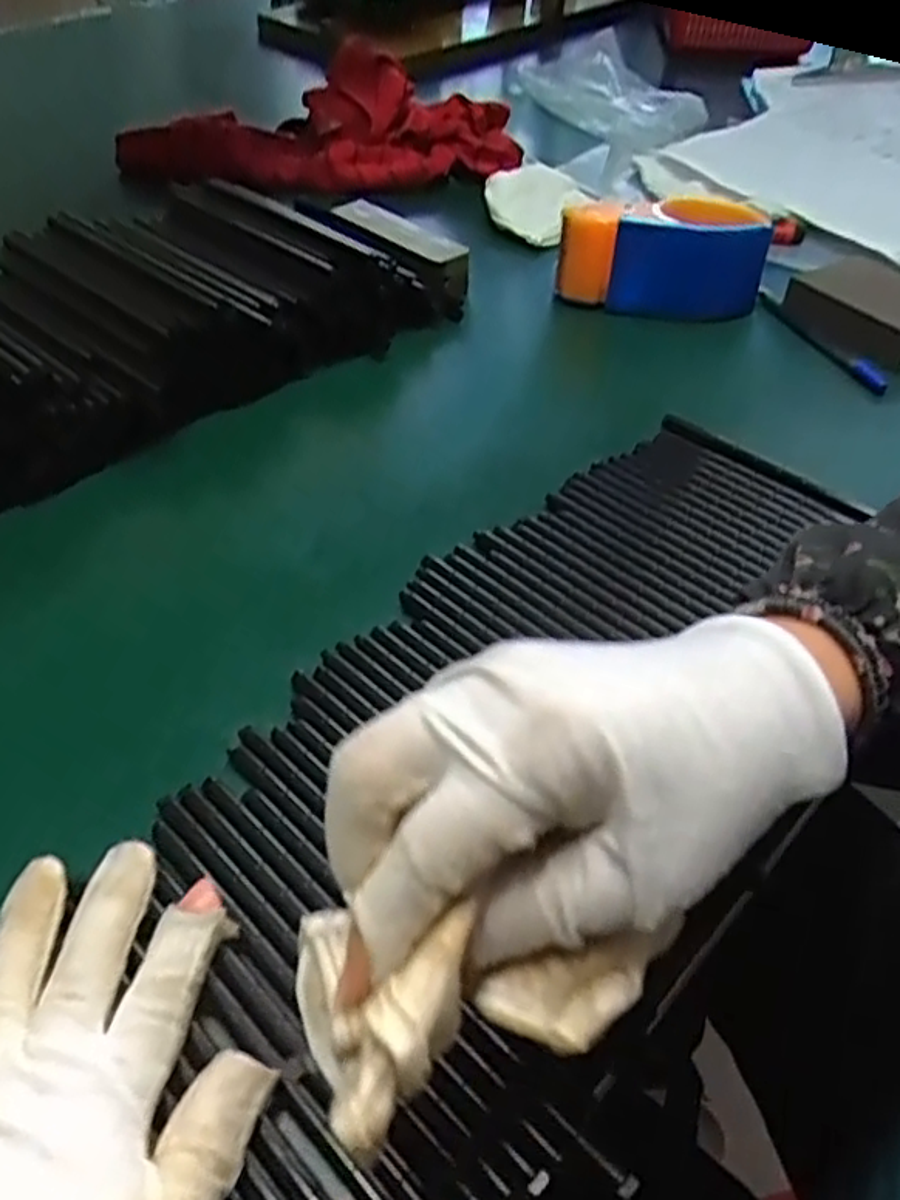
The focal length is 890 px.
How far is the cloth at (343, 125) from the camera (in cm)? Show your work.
Endpoints: (115, 141), (517, 143)
Physical span ≈ 34.6 cm
Apparent span = sqrt((517 - 115)^2 + (143 - 141)^2) = 402 px
Distance = focal length * physical span / apparent span = 890 * 34.6 / 402 = 76.6 cm
